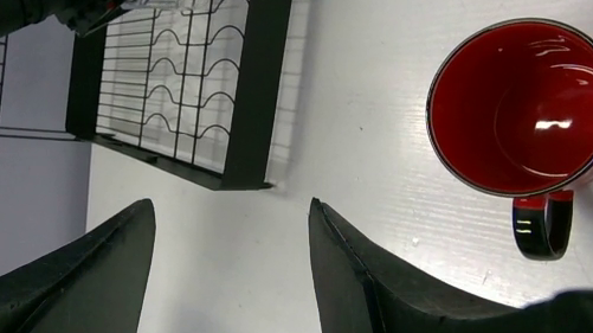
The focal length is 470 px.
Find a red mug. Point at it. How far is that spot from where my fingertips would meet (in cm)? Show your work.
Where the fingertips would meet: pixel (229, 211), depth ≈ 14.9 cm
Red mug: pixel (522, 102), depth ≈ 29.2 cm
Ahead = object depth − fingertip depth = 29.2 − 14.9 = 14.3 cm
Right of the fingertips ≈ 18.0 cm
Down from the fingertips ≈ -5.1 cm
Total distance = √(ahead² + right² + down²) = √(14.3² + 18.0² + (-5.1)²) = 23.5 cm
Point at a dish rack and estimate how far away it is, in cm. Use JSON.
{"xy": [174, 90], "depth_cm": 57.8}
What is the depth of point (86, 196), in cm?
84.4
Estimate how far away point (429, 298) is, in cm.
7.3
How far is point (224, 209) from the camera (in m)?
0.526
